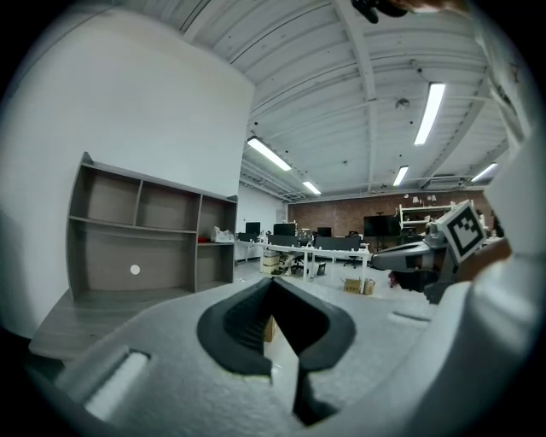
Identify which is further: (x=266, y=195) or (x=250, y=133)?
(x=266, y=195)

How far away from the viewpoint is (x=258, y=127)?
6.592 feet

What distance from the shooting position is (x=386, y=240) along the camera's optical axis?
354.2 centimetres

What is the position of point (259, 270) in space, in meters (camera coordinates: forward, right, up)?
(3.422, -0.382, -1.498)

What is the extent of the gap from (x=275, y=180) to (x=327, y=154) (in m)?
1.82

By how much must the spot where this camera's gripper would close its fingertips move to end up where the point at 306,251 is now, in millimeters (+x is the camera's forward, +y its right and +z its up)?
(2305, 637, -609)

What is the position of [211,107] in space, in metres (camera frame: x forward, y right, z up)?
(0.779, -0.494, 0.869)

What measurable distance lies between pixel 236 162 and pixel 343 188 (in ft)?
14.34

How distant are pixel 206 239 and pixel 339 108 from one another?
237.2 centimetres

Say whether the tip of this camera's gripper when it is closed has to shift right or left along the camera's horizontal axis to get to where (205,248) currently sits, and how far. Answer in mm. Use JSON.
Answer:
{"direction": "left", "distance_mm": 462}

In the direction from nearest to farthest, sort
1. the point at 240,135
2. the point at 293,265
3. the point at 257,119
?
the point at 240,135, the point at 257,119, the point at 293,265

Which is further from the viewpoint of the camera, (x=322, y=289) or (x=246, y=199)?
(x=246, y=199)

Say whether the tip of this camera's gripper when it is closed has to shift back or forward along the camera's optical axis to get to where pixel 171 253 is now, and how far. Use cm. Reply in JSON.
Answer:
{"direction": "forward", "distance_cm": 48.6}

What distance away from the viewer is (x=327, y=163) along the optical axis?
3082 millimetres

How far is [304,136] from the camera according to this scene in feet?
7.26

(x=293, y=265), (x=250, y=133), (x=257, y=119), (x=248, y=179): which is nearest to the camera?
(x=257, y=119)

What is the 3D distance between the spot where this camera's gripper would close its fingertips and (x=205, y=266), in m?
0.86

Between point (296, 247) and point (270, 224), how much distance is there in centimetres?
288.0

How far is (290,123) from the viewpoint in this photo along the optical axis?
1.89 m

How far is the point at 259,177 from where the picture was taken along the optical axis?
4130 mm

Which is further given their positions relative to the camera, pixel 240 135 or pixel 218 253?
pixel 240 135

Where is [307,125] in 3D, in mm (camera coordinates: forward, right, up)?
(1855, 571, 1553)

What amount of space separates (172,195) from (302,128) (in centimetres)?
227.4

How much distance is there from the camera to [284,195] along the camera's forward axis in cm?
520.8

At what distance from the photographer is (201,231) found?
0.76 m

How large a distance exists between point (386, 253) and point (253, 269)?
3.74 m

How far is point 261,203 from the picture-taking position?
16.603ft
